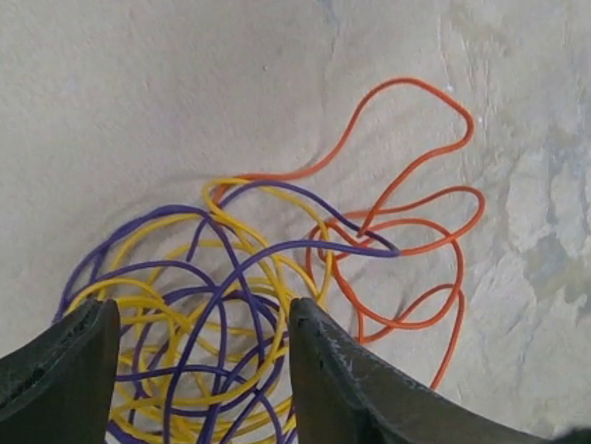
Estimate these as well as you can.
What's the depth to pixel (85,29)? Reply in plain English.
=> 19.2 centimetres or so.
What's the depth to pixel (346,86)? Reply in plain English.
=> 23.2 centimetres or so.
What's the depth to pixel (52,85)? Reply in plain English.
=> 18.8 centimetres or so.
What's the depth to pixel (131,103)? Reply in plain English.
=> 19.9 centimetres or so.
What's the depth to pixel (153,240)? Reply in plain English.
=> 20.5 centimetres or so.
